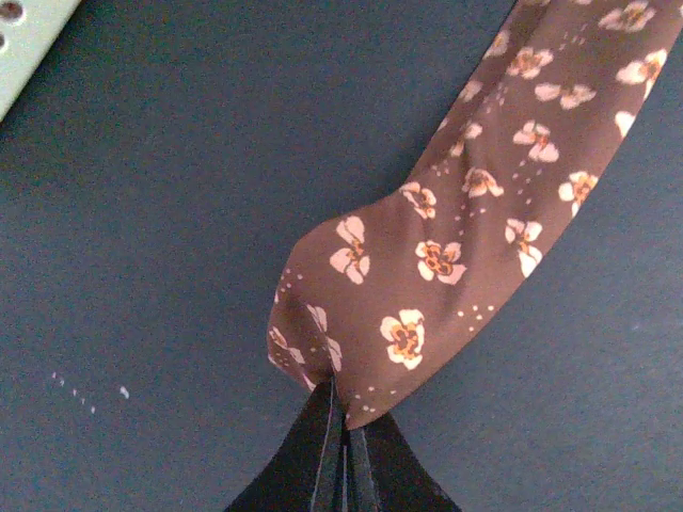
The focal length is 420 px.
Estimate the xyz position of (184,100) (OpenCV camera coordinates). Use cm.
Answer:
(-6.4, -6.4, 16.8)

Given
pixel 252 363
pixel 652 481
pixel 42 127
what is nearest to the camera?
pixel 652 481

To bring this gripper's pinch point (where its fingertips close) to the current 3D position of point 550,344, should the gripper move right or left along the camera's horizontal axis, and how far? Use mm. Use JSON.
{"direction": "right", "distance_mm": 64}

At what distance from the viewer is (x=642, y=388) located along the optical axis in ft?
0.40

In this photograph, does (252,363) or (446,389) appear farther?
(252,363)

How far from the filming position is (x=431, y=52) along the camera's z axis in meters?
0.14

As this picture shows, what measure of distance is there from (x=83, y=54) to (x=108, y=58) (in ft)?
0.05

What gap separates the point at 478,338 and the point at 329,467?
88mm

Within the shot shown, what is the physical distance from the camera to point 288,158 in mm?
155

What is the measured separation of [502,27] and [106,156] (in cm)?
16.4

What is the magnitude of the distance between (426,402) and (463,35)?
12.2 centimetres

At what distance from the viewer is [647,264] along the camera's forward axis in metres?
0.12

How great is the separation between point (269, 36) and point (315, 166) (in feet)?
0.18

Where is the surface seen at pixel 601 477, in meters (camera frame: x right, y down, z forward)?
(0.079, 0.066, 0.125)

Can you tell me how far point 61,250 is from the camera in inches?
7.48

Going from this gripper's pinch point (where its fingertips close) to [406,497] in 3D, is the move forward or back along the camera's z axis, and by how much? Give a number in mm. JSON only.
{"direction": "back", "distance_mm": 46}

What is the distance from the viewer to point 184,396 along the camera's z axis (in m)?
0.17

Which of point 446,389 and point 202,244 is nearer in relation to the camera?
point 446,389

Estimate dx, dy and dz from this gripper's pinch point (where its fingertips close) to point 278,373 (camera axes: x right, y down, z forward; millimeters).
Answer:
(-25, 10, 62)

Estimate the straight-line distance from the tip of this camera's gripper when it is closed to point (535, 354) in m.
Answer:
0.07

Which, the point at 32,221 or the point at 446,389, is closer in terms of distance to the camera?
the point at 446,389

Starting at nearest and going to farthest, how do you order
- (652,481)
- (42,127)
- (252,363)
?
(652,481), (252,363), (42,127)

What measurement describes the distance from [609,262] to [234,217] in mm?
129

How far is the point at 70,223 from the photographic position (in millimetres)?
188

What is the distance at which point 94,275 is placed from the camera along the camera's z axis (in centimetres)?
18.4

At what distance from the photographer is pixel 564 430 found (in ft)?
0.42

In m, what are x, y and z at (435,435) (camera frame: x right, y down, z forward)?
(0.032, 0.059, 0.140)
